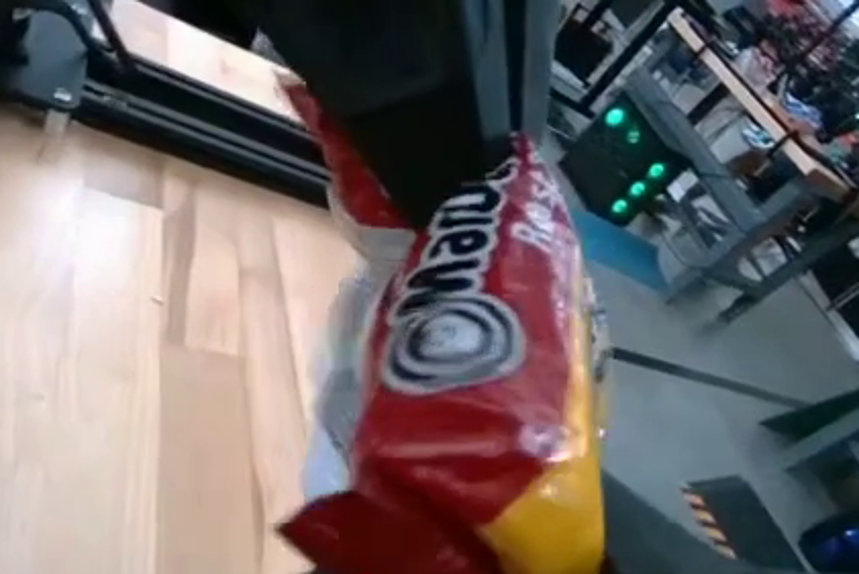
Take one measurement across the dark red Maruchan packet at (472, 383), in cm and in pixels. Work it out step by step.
Actual span: about 3.1 cm
Edge pixels: (368, 339), (596, 437)
Span in pixels = sqrt((596 - 368)^2 + (437 - 339)^2) = 248 px
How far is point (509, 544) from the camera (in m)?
0.06
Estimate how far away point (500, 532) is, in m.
0.06
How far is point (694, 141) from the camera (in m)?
2.98
